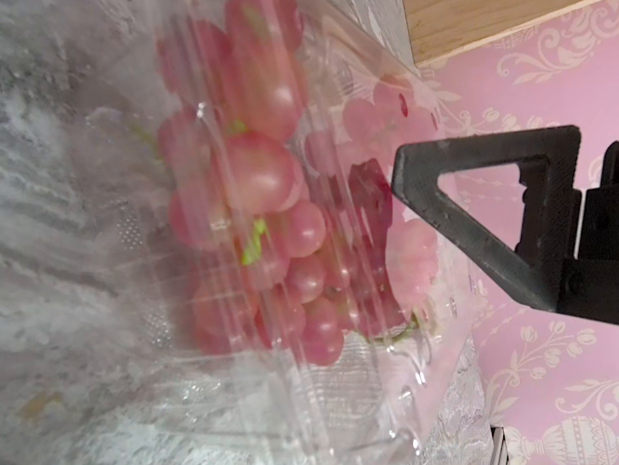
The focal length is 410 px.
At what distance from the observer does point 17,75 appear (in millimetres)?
130

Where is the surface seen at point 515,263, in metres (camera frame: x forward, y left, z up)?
(0.138, -0.074, -0.010)

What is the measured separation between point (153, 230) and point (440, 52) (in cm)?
42.4

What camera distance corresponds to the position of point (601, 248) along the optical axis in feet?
0.446

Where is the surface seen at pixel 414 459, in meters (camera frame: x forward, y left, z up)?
(0.277, -0.075, -0.152)

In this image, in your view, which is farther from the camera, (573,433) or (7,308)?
(573,433)

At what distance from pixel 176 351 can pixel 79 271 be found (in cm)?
3.7

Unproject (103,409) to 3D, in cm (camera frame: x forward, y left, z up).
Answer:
(12.5, 5.4, -4.6)

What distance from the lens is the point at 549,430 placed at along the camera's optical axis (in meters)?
0.516

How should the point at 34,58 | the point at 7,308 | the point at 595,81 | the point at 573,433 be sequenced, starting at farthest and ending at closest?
the point at 573,433, the point at 595,81, the point at 34,58, the point at 7,308

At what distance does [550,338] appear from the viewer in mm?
509

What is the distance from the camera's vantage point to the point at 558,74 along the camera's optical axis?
48.9 cm

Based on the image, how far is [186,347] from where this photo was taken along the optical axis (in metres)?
0.150

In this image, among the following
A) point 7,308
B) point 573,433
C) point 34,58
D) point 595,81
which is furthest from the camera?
point 573,433

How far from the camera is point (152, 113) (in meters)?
0.162

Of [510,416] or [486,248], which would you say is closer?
[486,248]

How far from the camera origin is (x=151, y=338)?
0.462ft

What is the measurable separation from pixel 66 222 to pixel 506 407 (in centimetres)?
59.5

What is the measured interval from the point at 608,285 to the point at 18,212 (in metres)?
0.170

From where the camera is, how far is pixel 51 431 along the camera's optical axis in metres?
0.114

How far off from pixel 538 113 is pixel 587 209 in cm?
42.9

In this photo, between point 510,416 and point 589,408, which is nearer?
point 589,408

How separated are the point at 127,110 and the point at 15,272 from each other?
0.197ft
